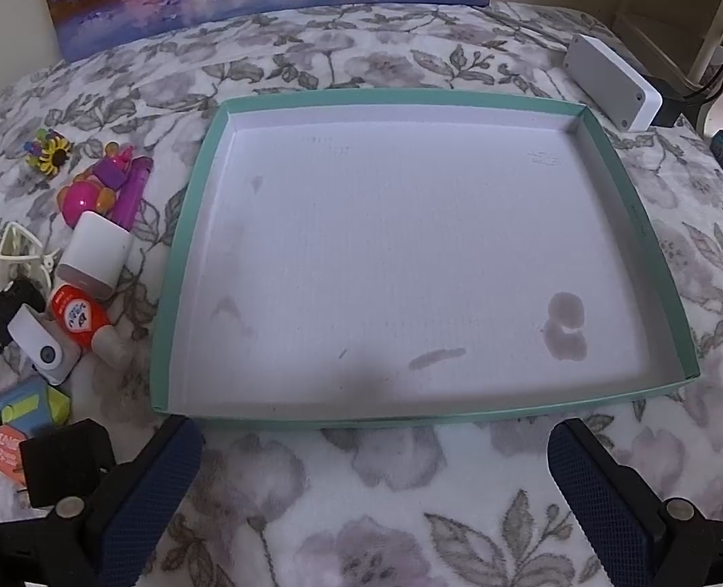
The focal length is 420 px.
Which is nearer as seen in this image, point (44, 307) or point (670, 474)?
point (670, 474)

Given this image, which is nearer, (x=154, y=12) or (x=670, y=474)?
(x=670, y=474)

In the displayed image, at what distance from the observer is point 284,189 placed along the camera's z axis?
26.8 cm

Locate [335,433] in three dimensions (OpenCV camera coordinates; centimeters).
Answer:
(-1.3, 6.8, 19.6)

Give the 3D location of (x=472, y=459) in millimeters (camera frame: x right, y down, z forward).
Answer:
(54, 81, 188)

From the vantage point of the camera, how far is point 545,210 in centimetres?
25.6

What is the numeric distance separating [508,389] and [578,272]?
9.1cm

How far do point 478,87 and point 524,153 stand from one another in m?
0.090

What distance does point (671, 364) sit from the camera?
0.640 feet

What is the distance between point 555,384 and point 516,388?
23mm

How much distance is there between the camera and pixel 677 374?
7.46 inches

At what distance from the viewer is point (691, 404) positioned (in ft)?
0.625

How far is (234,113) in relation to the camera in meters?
0.286

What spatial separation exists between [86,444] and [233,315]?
109mm

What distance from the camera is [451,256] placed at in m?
0.240

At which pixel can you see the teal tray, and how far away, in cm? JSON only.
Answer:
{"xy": [650, 255], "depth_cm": 21.8}

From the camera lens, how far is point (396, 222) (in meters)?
0.252

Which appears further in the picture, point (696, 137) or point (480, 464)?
point (696, 137)
